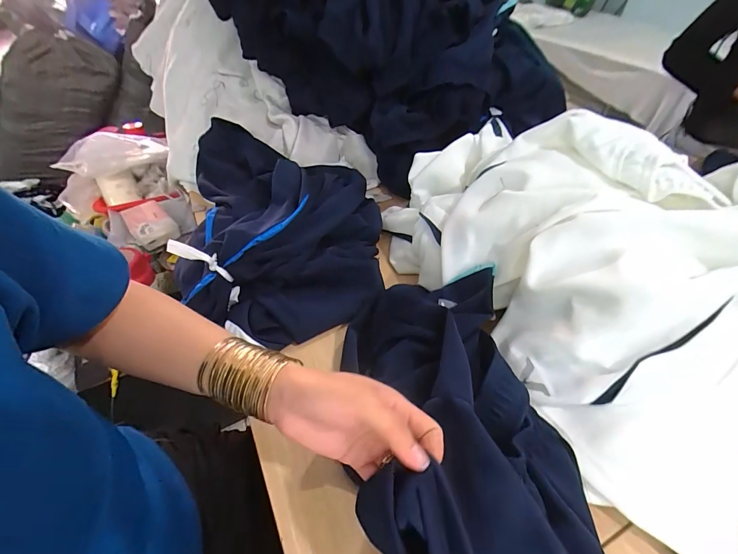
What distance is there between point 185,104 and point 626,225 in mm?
912

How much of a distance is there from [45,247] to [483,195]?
1.414 feet

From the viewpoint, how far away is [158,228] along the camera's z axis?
2.997 feet

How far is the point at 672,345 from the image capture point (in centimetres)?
32.1

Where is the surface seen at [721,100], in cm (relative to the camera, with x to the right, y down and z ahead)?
(89.6, -44.9, 89.8)

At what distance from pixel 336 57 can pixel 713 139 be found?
100.1cm

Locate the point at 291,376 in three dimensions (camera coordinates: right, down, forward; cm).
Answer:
(-5.8, 7.4, 26.4)

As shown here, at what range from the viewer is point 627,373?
33.7 centimetres

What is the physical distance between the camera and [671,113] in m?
1.40

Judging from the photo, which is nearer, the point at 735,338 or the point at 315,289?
the point at 735,338

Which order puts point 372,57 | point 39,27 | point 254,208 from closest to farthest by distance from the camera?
1. point 254,208
2. point 372,57
3. point 39,27

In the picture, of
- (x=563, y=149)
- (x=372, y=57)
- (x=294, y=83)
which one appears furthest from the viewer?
(x=294, y=83)

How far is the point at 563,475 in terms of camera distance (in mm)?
328

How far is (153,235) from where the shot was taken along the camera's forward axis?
2.974ft

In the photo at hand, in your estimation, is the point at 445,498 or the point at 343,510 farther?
the point at 343,510

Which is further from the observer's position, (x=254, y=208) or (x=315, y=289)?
(x=254, y=208)

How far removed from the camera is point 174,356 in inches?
11.91

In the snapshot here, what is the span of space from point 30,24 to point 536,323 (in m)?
2.52

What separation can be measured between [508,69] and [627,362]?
59.6cm

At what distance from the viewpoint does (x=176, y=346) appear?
30.1 cm

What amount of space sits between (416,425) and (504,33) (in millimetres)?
812

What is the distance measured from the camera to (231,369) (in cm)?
28.1

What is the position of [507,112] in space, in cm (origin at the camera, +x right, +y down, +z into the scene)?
(28.9, -34.4, 73.7)
